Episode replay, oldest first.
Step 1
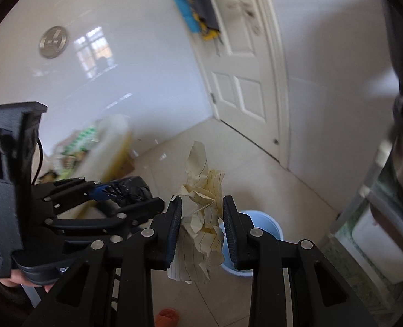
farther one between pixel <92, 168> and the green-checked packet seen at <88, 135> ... the green-checked packet seen at <88, 135>
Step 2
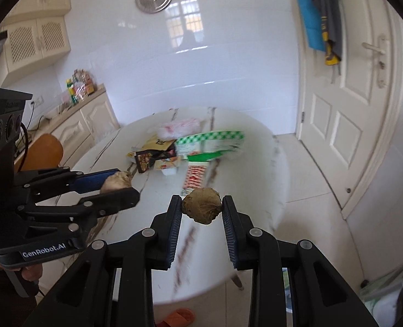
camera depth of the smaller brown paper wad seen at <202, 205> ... 11.2 cm
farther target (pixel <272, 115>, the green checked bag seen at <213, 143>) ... pixel <272, 115>
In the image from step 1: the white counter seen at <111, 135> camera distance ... 33.6 cm
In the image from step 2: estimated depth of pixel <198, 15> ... 84.3 cm
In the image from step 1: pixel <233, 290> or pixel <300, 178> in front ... pixel <233, 290>
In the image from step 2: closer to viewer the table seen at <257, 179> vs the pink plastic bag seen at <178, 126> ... the table
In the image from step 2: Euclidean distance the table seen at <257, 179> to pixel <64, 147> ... 108.8 cm
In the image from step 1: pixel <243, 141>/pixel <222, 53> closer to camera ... pixel <222, 53>
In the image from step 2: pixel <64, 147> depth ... 79.4 cm
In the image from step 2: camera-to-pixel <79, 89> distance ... 98.9 cm
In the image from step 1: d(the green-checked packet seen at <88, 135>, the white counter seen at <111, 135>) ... 5.9 cm
